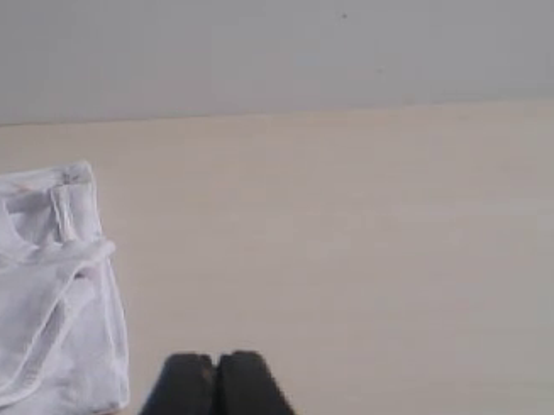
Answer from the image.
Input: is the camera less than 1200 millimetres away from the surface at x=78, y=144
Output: yes
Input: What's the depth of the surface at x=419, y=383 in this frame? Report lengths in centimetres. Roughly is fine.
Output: It's 41 centimetres away.
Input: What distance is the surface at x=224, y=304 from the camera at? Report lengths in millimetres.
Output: 459 millimetres or so.
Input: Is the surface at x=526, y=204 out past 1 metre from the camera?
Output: no
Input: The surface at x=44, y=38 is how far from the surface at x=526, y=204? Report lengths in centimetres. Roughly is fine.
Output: I get 38 centimetres.
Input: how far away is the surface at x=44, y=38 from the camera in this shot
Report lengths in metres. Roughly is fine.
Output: 0.64 metres or so.
